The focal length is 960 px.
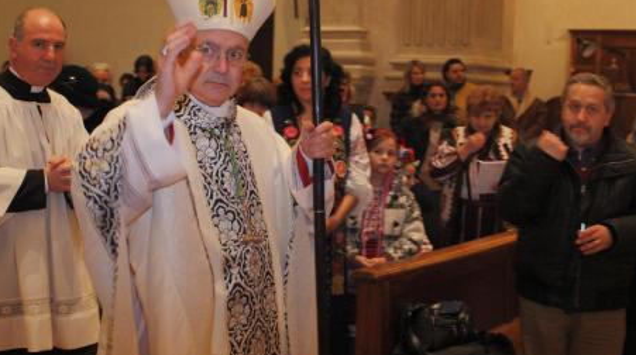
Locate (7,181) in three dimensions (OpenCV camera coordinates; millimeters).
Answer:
(-1111, 13, 3422)

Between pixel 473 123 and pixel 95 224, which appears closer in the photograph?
pixel 95 224

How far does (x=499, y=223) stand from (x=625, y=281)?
6.02 feet

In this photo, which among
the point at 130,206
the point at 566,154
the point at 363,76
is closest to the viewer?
the point at 130,206

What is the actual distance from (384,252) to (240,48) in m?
2.15

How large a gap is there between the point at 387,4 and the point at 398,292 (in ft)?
21.2

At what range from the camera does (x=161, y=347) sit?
2.57 m

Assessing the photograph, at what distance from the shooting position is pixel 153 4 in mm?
12021

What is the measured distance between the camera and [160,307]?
2580 millimetres

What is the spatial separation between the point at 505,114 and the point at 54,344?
12.8ft

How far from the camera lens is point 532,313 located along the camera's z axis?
12.7 ft

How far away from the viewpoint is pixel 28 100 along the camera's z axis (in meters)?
3.65

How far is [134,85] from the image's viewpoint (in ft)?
32.1

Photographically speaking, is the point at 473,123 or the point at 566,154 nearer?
the point at 566,154

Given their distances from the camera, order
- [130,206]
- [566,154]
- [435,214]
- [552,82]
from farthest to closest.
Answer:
[552,82]
[435,214]
[566,154]
[130,206]

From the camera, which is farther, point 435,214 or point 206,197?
point 435,214

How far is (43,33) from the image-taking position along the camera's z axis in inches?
140

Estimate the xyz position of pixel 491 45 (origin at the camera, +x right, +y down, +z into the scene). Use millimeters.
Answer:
(1888, -1436, 10534)

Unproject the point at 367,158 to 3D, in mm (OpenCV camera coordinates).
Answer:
(226, -87, 4421)

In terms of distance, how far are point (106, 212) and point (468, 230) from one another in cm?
333

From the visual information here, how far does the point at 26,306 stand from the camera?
3485 millimetres

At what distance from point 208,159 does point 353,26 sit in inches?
294

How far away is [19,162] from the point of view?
3.60 m
